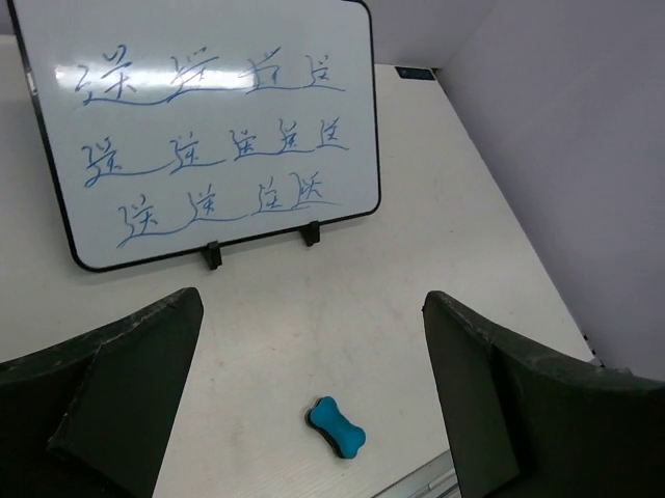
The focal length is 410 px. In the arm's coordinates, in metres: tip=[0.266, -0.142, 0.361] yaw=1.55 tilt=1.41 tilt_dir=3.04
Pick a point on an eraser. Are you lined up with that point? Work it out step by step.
Eraser: at (337, 427)
Spot straight below the gripper: (178, 413)
Offset right in the image ≈ 0.178 m
Offset up in the image ≈ -0.007 m
Image right, in the arm's axes = (cos(yaw), sin(yaw)) = (cos(1.55), sin(1.55)) = (0.021, 1.000)
Image up, in the arm's axes = (-sin(yaw), cos(yaw)) = (-1.000, 0.021)
Move = offset right * image right + offset up * image up = 0.178 * (0.021, 1.000) + (-0.007) * (-1.000, 0.021) = (0.011, 0.178) m
New position = tip + move = (0.266, -0.142) + (0.011, 0.178) = (0.277, 0.036) m
Distance to move = sqrt(0.011^2 + 0.178^2) = 0.178 m
Lined up (within 0.02 m)? 0.178 >= 0.02, so no
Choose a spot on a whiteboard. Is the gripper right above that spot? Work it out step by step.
Whiteboard: at (208, 126)
Spot straight below the gripper: (178, 413)
Offset right in the image ≈ -0.033 m (as if seen from straight overhead; perspective puts the point's pixel right of the landing spot)
Offset up in the image ≈ 0.294 m
Image right, in the arm's axes = (cos(yaw), sin(yaw)) = (cos(1.55), sin(1.55)) = (0.021, 1.000)
Image up, in the arm's axes = (-sin(yaw), cos(yaw)) = (-1.000, 0.021)
Move = offset right * image right + offset up * image up = -0.033 * (0.021, 1.000) + 0.294 * (-1.000, 0.021) = (-0.295, -0.027) m
New position = tip + move = (0.266, -0.142) + (-0.295, -0.027) = (-0.029, -0.169) m
Distance to move = sqrt((-0.295)^2 + (-0.027)^2) = 0.296 m
Lined up (within 0.02 m)? 0.296 >= 0.02, so no
